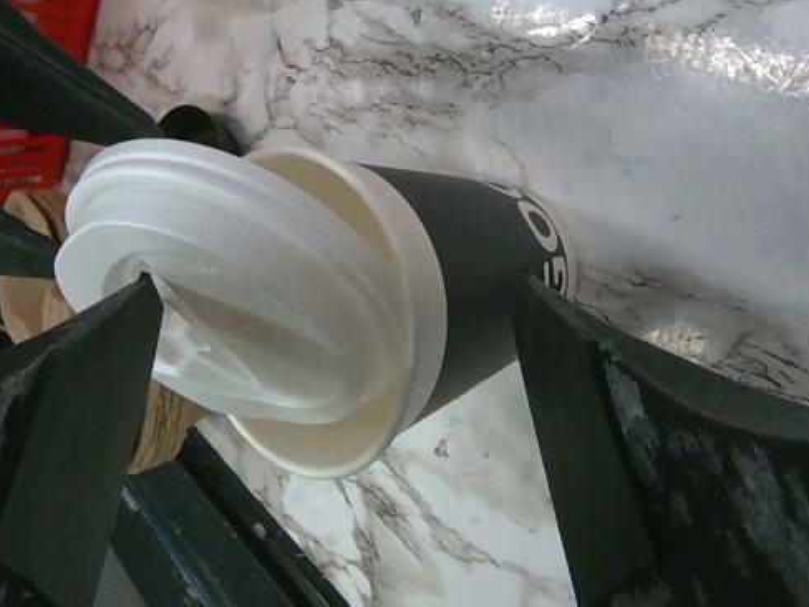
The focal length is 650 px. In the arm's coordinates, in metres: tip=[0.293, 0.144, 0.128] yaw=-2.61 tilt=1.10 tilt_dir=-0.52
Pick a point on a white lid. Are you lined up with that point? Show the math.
White lid: at (280, 325)
Where the gripper would land if it went straight down: (334, 298)
Gap right in the image ≈ -0.002 m
Gap up in the image ≈ -0.005 m
Image right, in the arm's axes = (cos(yaw), sin(yaw)) = (cos(-2.61), sin(-2.61)) = (-0.862, -0.507)
Image up, in the arm's axes = (-sin(yaw), cos(yaw)) = (0.507, -0.862)
Move = gap right · image right + gap up · image up = -0.002 · (-0.862, -0.507) + (-0.005) · (0.507, -0.862) = (-0.001, 0.005) m
New position = tip + move = (0.293, 0.144) + (-0.001, 0.005) = (0.292, 0.149) m
Distance to move = √((-0.001)² + 0.005²) = 0.005 m
Lined up (within 0.02 m)? 0.005 < 0.02, so yes
